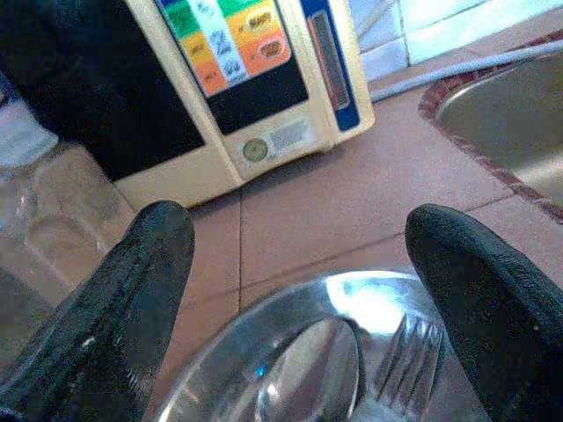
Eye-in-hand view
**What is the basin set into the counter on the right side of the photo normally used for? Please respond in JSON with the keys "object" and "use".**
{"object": "sink", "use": "washing dishes, food or hands"}

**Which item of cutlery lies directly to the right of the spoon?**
A fork lies directly to the right of the spoon.

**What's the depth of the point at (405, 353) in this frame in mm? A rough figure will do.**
154 millimetres.

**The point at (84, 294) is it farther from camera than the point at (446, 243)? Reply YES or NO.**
NO

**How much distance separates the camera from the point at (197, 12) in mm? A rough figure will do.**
Close to 222 millimetres.

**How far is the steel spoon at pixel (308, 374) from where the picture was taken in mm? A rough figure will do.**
Somewhere near 160 millimetres.

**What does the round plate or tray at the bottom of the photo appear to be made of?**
It appears to be made of shiny metal, such as stainless steel.

